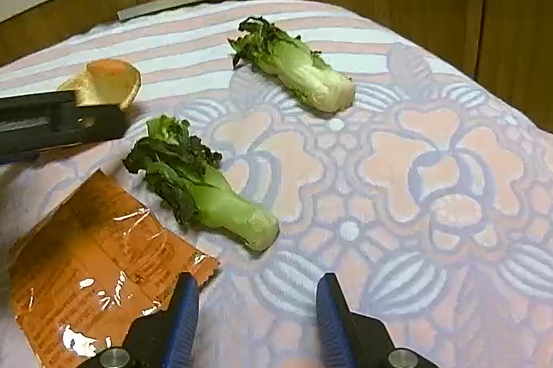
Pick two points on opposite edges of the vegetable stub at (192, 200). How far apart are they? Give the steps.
True size ≈ 2.8 cm
Opposite edges: (175, 218), (221, 172)
Size in the image = sqrt((221 - 175)^2 + (218 - 172)^2) = 65 px
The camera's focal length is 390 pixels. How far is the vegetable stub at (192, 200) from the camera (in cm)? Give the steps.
Distance = focal length * true size / size in the image = 390 * 2.8 / 65 = 16.8 cm
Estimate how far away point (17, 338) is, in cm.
14.7
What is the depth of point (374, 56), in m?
0.225
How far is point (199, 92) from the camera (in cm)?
23.5
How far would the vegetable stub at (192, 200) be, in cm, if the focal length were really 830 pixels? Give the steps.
Distance = focal length * true size / size in the image = 830 * 2.8 / 65 = 35.8 cm
